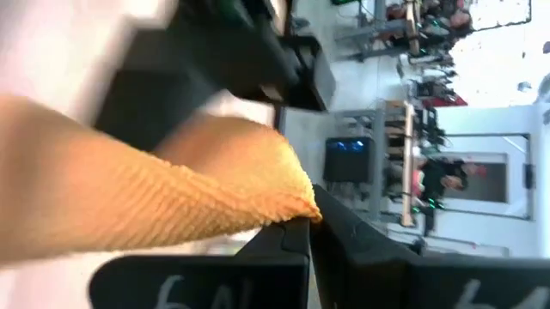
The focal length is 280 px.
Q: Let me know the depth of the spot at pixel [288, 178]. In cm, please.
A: 9.8 cm
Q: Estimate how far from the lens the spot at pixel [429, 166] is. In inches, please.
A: 133.6 in
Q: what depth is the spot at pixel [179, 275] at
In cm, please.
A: 3.4 cm
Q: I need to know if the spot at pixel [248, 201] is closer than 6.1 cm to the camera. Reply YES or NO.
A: NO
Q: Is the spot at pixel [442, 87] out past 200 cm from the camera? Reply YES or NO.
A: YES
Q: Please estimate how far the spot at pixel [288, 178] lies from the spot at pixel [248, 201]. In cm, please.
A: 1.8 cm
